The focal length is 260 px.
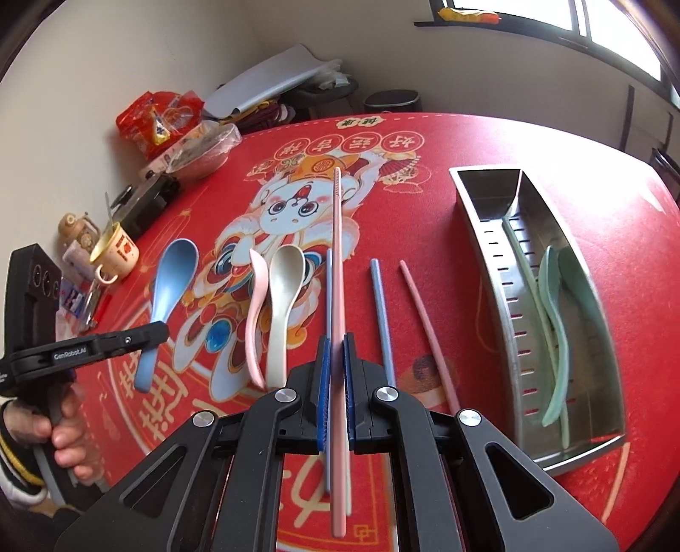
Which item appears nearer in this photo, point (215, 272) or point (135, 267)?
point (215, 272)

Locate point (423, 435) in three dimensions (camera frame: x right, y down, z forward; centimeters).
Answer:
(2.3, 4.1, 5.8)

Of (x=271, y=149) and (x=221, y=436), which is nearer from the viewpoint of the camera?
(x=221, y=436)

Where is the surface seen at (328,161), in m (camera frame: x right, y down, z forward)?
(-0.011, -0.194, 0.390)

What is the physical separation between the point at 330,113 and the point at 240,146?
0.709 meters

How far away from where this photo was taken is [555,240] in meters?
0.176

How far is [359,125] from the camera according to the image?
448 millimetres

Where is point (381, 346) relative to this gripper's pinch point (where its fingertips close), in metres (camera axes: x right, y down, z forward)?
(0.035, 0.013, 0.070)

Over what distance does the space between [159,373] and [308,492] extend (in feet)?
0.721

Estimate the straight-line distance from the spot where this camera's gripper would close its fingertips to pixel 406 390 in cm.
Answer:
8.1

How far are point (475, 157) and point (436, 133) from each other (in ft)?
0.328

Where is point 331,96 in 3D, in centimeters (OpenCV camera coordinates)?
(-1.5, -72.5, 83.7)

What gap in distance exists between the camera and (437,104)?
911mm

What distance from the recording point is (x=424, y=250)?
0.242 m

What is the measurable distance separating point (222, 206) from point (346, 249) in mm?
270

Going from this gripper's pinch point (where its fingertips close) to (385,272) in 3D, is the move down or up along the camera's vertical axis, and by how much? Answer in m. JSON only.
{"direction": "up", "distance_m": 0.046}

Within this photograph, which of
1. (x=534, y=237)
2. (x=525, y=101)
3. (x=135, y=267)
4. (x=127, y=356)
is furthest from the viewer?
(x=525, y=101)

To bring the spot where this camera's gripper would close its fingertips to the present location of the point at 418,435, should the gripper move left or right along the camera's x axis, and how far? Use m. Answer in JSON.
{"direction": "right", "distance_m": 0.021}

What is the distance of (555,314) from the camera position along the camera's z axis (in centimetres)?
14.6

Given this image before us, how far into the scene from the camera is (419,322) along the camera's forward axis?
203 millimetres

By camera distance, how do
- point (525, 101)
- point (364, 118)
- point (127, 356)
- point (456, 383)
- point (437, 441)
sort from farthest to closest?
point (525, 101), point (364, 118), point (127, 356), point (456, 383), point (437, 441)

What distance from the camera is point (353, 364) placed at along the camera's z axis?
94mm

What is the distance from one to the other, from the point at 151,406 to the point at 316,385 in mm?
272

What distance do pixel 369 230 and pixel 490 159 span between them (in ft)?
0.710

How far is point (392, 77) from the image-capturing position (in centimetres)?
88.3

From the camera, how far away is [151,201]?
1.595ft

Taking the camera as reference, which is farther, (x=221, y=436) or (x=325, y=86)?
(x=325, y=86)
